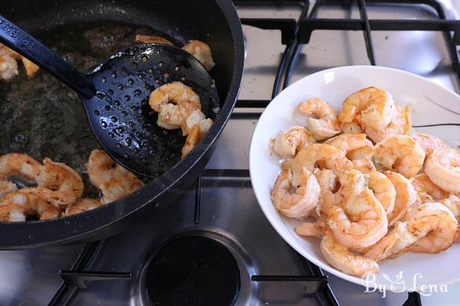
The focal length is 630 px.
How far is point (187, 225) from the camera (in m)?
0.606
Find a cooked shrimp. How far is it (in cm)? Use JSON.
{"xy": [359, 221], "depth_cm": 51.7}
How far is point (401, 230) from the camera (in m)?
0.516
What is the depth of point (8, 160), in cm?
59.7
